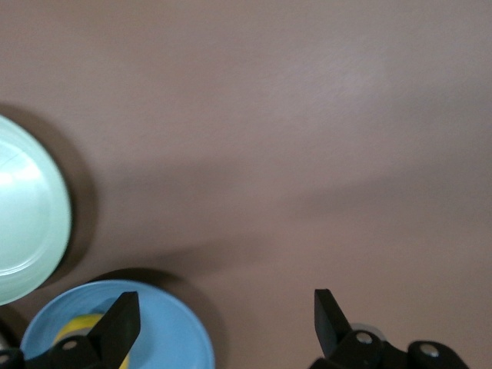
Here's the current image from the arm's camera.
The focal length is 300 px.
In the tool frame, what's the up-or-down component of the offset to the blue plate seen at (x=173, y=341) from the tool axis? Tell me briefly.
Estimate: 13.6 cm down.
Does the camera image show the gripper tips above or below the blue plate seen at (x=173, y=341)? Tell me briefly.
The gripper tips appear above the blue plate seen at (x=173, y=341) in the camera image.
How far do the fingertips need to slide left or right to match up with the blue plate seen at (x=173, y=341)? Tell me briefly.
7.2 cm to the left, roughly.
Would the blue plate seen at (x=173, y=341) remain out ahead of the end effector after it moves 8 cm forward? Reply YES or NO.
YES
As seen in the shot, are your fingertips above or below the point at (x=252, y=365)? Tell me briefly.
The fingertips appear above the point at (x=252, y=365) in the shot.
